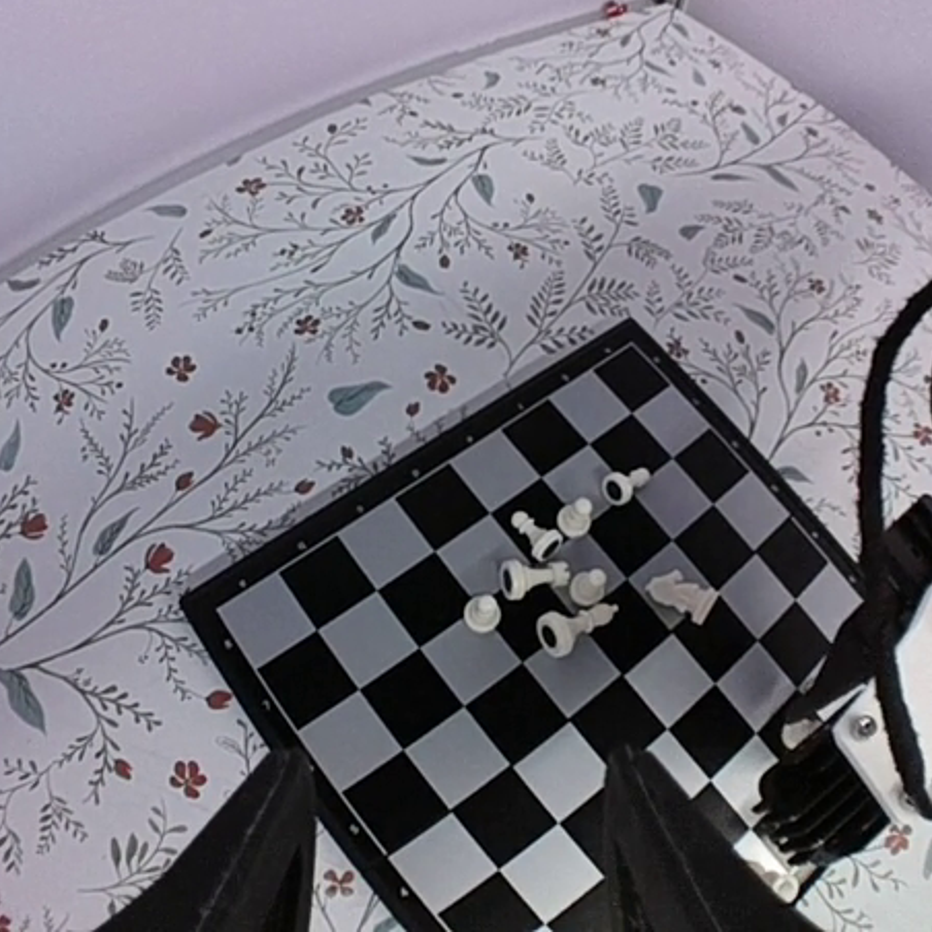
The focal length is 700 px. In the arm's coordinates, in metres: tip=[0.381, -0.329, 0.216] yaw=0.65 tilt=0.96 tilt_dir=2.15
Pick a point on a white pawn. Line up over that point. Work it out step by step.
White pawn: at (557, 631)
Where the gripper would land: (411, 788)
Offset right in the image: about 0.058 m
Offset up in the image: about 0.065 m
Image right, in the arm's axes = (cos(yaw), sin(yaw)) = (cos(0.65), sin(0.65)) = (0.796, 0.605)
Image up, in the arm's axes = (-sin(yaw), cos(yaw)) = (-0.605, 0.796)
Move = offset right * image right + offset up * image up = 0.058 * (0.796, 0.605) + 0.065 * (-0.605, 0.796) = (0.007, 0.087) m
Goal = tip + move = (0.381, -0.329) + (0.007, 0.087) = (0.388, -0.242) m
Length of the move = sqrt(0.007^2 + 0.087^2) = 0.087 m
Lined up before moving (within 0.02 m)? 0.087 >= 0.02, so no
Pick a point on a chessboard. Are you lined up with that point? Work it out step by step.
Chessboard: at (456, 745)
Where the gripper would land: (411, 788)
Offset right in the image: about 0.018 m
Offset up in the image: about 0.019 m
Image right, in the arm's axes = (cos(yaw), sin(yaw)) = (cos(0.65), sin(0.65)) = (0.796, 0.605)
Image up, in the arm's axes = (-sin(yaw), cos(yaw)) = (-0.605, 0.796)
Move = offset right * image right + offset up * image up = 0.018 * (0.796, 0.605) + 0.019 * (-0.605, 0.796) = (0.003, 0.026) m
Goal = tip + move = (0.381, -0.329) + (0.003, 0.026) = (0.384, -0.303) m
Length of the move = sqrt(0.003^2 + 0.026^2) = 0.026 m
Lined up (within 0.02 m)? 0.026 >= 0.02, so no
